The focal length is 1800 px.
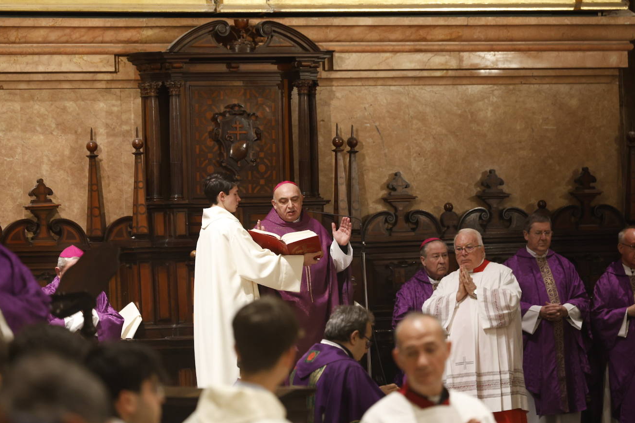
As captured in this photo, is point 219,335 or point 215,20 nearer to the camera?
point 219,335

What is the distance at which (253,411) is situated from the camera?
5409 millimetres

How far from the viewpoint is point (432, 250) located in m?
14.7

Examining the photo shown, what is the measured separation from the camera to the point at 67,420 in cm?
349

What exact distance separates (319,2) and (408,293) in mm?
3768

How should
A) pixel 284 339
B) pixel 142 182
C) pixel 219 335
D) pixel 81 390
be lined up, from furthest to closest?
pixel 142 182
pixel 219 335
pixel 284 339
pixel 81 390

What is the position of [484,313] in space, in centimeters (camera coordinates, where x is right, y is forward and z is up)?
(118, 1271, -72)

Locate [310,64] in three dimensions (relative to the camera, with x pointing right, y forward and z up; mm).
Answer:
(-61, 16251, 1329)

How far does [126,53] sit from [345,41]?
7.14 ft

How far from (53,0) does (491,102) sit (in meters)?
4.38

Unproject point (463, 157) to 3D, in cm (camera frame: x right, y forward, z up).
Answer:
(143, 1760, 53)

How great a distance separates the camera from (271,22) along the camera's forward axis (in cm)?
1613

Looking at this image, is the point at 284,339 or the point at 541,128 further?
the point at 541,128

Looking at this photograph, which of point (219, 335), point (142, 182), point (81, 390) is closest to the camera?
point (81, 390)

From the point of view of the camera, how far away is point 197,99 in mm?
16155

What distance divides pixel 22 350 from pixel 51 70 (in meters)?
10.6

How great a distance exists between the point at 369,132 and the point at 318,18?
3.94ft

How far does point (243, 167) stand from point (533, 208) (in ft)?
10.6

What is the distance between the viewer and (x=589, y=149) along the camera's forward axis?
17943 mm

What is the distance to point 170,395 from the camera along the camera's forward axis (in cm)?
815

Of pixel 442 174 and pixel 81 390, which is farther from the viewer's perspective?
pixel 442 174

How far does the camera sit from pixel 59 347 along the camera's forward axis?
6221 millimetres

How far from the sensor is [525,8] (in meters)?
17.9
